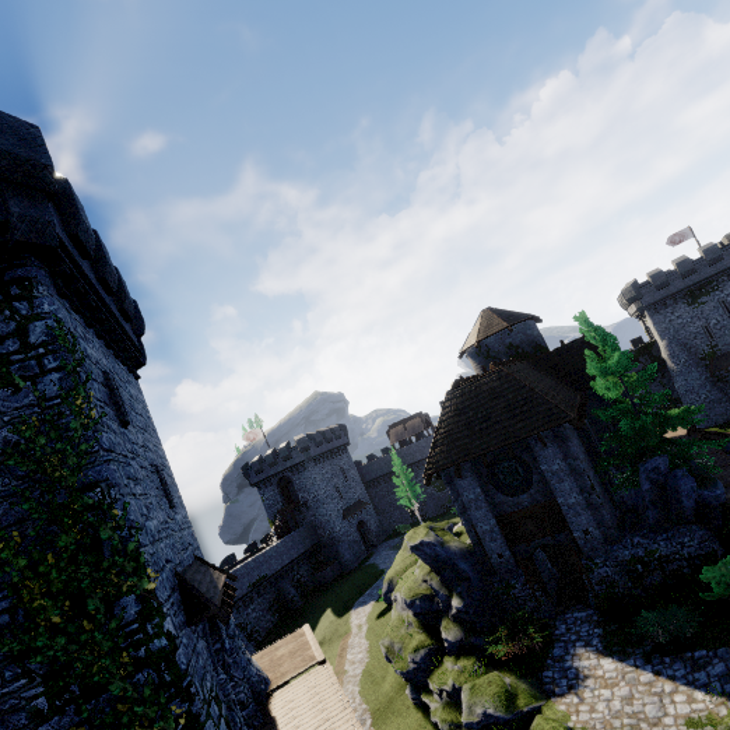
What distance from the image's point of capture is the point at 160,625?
29.8 ft

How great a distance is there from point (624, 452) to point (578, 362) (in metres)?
10.8

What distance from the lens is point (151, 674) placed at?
8716 mm

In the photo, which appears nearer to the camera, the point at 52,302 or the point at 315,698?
the point at 52,302

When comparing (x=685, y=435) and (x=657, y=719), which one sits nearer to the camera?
(x=657, y=719)

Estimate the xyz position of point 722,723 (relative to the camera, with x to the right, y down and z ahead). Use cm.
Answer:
(933, 939, 1111)

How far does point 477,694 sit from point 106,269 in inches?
777

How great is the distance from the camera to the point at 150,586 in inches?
362

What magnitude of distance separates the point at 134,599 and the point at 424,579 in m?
15.8

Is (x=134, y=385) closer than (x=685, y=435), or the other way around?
(x=134, y=385)

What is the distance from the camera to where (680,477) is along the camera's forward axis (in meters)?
16.5

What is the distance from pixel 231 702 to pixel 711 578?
49.9ft

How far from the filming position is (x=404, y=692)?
70.5ft

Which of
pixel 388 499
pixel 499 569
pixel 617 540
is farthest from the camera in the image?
pixel 388 499

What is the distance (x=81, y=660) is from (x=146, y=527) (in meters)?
2.79

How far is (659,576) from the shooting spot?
54.0 feet

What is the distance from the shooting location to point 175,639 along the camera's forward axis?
9.28 meters

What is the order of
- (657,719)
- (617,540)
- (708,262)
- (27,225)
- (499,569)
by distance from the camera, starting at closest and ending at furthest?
(27,225), (657,719), (617,540), (499,569), (708,262)

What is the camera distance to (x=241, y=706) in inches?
557

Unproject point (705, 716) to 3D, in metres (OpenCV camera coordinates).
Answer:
(9.33, 9.65, 11.66)

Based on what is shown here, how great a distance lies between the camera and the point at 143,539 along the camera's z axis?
9911 millimetres

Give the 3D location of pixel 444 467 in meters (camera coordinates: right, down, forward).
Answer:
(3.64, 4.77, 20.20)

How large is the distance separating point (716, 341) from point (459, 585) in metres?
43.6
